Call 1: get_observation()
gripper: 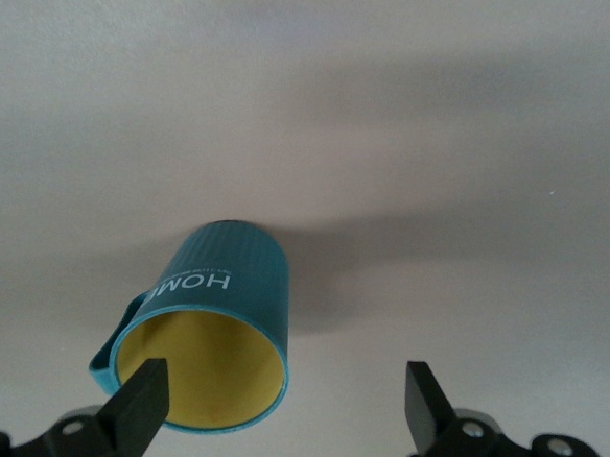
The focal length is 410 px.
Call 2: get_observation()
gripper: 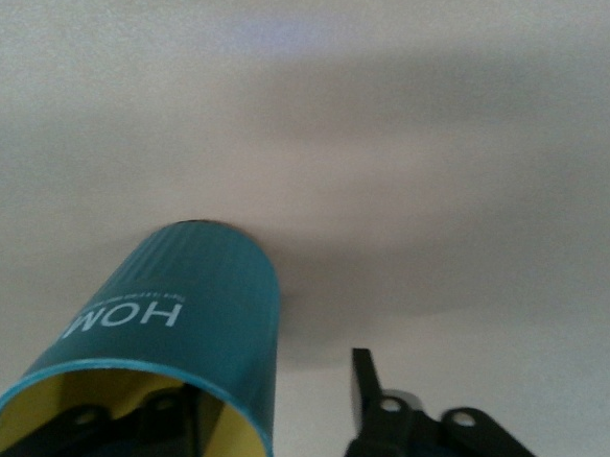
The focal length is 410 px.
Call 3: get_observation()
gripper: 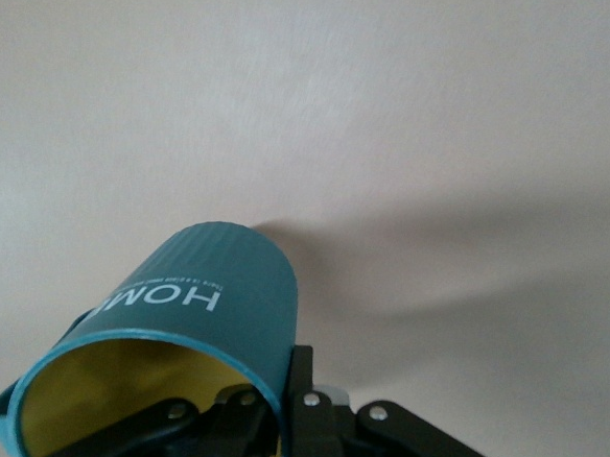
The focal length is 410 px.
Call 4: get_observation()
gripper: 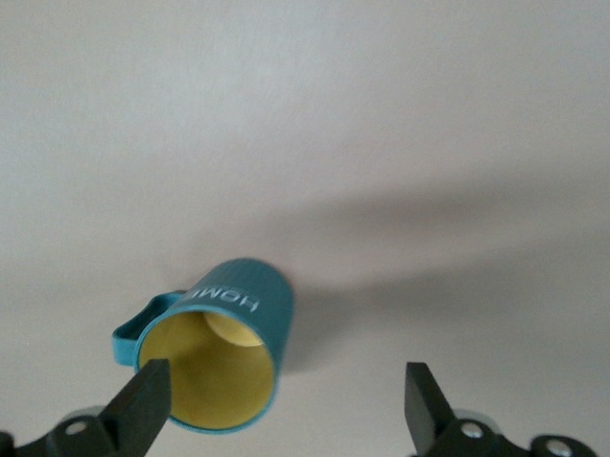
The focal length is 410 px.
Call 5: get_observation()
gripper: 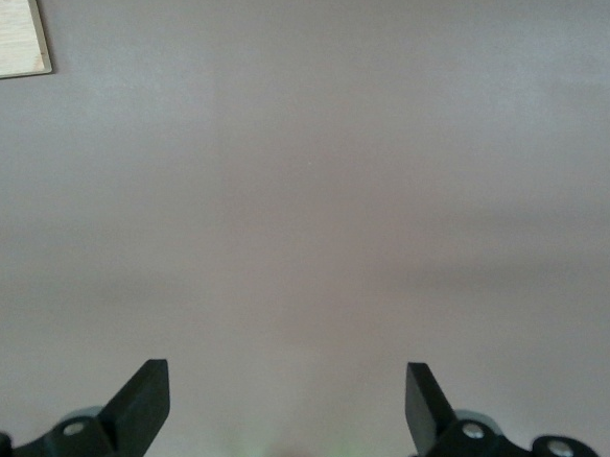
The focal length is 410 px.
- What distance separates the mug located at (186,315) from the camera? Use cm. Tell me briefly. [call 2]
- About 12.2 cm from the camera.
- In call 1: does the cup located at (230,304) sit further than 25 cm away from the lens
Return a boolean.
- False
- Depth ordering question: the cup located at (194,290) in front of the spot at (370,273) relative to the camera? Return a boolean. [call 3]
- True
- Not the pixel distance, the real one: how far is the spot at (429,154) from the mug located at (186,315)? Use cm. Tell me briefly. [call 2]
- About 12.2 cm apart.
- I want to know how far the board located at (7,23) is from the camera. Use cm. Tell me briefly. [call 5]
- Close to 53.5 cm.
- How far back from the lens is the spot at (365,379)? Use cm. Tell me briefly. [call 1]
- About 32.2 cm.
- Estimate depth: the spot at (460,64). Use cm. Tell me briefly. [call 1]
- Estimated at 22.0 cm.
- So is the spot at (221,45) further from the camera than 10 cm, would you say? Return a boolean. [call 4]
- True
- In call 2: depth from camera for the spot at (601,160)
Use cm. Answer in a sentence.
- It's about 18.0 cm away.
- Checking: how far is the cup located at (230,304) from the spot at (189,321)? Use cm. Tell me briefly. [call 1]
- approx 9.6 cm
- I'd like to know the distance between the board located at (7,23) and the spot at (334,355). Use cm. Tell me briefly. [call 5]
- Best guess: 65.7 cm.
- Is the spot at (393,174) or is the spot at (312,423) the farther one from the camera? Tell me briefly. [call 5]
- Looks like the spot at (312,423).
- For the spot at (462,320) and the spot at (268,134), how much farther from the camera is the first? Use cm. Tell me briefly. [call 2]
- 4.4 cm.
